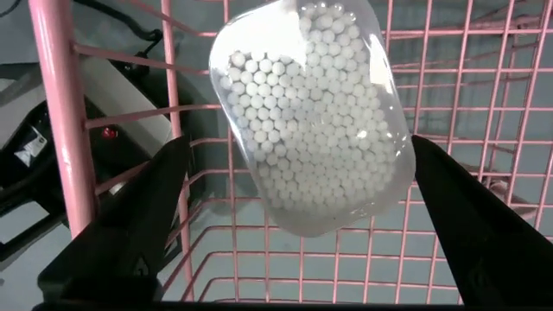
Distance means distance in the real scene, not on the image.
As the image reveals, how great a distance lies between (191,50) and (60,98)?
2.410 feet

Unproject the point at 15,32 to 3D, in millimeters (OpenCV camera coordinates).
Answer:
(-729, -359, 830)

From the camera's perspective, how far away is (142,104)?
588 mm

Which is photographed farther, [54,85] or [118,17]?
[118,17]

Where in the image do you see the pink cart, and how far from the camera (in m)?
(60, 129), 0.088 m

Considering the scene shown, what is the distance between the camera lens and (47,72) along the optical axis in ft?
0.28

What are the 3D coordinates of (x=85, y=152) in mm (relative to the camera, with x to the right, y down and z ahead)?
(-60, -1, 93)

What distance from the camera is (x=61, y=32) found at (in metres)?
0.08

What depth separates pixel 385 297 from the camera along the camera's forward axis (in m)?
0.75

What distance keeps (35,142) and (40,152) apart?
0.03 m

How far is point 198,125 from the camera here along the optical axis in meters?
0.76

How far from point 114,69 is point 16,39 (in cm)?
51.3

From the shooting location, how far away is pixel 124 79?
58.3 centimetres

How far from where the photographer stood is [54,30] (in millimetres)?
82

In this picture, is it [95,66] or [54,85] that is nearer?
[54,85]

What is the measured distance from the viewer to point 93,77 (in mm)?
590

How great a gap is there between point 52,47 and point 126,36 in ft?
2.69
